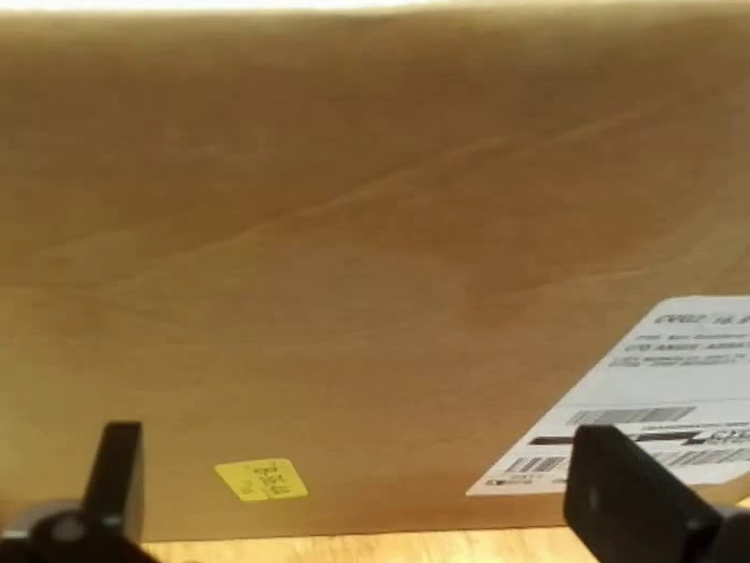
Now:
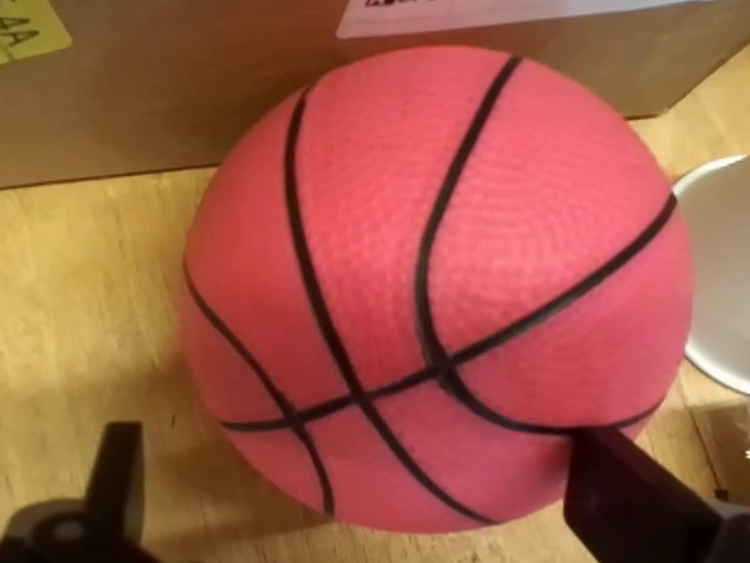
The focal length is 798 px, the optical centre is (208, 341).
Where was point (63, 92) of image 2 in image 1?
[290, 508]
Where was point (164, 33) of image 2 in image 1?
[361, 491]
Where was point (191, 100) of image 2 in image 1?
[367, 512]
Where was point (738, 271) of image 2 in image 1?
out of view
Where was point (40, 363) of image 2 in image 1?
out of view
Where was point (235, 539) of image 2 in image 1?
out of view
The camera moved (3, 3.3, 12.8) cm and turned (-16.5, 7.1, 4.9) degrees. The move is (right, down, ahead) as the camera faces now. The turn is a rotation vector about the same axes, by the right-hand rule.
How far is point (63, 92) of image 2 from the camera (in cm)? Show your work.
Same point in image 1: (290, 508)
Lens distortion: small
With the camera's turn undone = (290, 508) rotated by (16.5, -7.1, -4.9) degrees = (194, 272)
Parallax in y = 272 - 92 = 180 px
Pixels from centre = 272 - 341 = -69 px
Depth = (focal length · move down - pixels from centre · move ahead) / parallax = (798 · 3.3 - (-69) · 12.8) / 180 = (2633.4 - (-883.2)) / 180 = 3516.6 / 180 = 19.5 cm
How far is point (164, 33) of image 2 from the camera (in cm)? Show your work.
Same point in image 1: (361, 491)
Lens distortion: small
With the camera's turn undone = (361, 491) rotated by (16.5, -7.1, -4.9) degrees = (261, 250)
Parallax in y = 250 - 33 = 217 px
Pixels from centre = 250 - 341 = -91 px
Depth = (focal length · move down - pixels from centre · move ahead) / parallax = (798 · 3.3 - (-91) · 12.8) / 217 = (2633.4 - (-1164.8)) / 217 = 3798.2 / 217 = 17.5 cm
